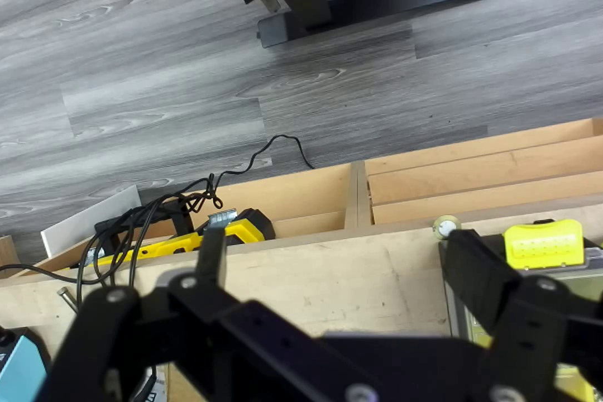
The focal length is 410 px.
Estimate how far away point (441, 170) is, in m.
0.993
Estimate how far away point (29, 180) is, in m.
1.621
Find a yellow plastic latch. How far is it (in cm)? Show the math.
Position in the image: (544, 244)
Endpoints: (542, 223), (546, 268)
Apparent size = √((546 - 542)² + (268 - 223)²) = 45 px
Physical size ≈ 3.3 cm
Distance = focal length · physical size / apparent size = 410 · 3.3 / 45 = 30.1 cm
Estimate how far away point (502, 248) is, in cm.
35.5
